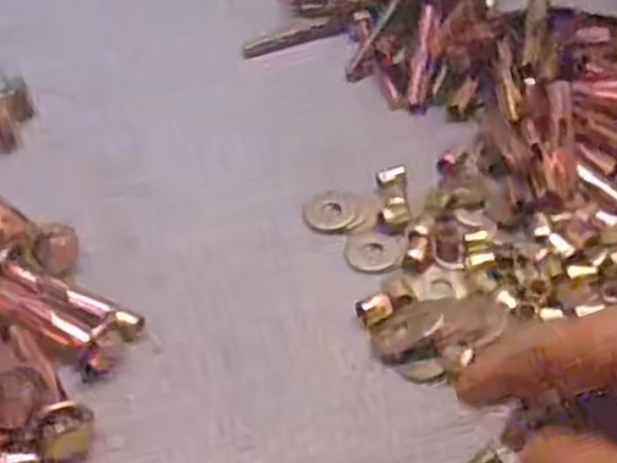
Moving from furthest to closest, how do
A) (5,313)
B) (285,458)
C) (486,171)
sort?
(486,171)
(5,313)
(285,458)

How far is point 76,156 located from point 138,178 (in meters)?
0.03

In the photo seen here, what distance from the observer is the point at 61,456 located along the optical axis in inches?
11.18

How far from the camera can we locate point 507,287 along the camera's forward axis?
317 mm

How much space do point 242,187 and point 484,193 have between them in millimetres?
100

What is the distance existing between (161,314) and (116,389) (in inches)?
1.37

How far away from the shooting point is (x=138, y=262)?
0.35m

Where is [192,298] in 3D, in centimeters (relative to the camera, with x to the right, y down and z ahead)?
(-4.2, 2.5, 33.3)

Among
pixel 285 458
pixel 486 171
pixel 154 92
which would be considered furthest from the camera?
pixel 154 92

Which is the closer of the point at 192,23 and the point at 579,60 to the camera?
the point at 579,60

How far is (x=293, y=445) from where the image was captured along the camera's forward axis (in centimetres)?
28.7

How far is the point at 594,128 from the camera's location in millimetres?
368

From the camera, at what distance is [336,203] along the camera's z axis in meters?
0.36

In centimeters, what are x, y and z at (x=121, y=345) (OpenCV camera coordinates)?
(-6.4, 3.9, 31.3)

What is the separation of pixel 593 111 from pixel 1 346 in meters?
0.25

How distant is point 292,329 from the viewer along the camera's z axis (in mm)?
322

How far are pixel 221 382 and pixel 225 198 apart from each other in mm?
92

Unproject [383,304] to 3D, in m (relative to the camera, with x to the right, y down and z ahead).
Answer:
(0.027, 0.026, 0.320)

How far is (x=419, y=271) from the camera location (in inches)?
13.12

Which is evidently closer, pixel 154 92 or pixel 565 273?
pixel 565 273

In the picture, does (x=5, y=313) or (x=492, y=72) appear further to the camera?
(x=492, y=72)

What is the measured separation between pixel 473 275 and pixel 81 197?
0.529 feet

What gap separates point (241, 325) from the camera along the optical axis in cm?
32.4
